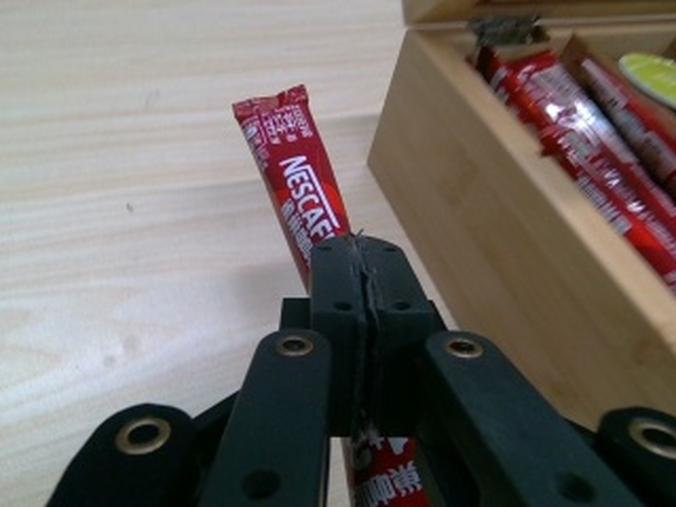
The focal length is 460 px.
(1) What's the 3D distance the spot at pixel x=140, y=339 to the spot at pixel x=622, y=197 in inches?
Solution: 6.8
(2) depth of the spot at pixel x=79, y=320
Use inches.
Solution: 6.5
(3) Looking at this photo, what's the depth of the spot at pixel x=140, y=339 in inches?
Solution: 6.5
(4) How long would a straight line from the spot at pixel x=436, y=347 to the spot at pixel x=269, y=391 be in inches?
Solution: 1.1
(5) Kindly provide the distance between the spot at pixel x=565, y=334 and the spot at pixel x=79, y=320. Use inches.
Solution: 6.5
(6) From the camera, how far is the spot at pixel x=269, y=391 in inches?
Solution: 2.5
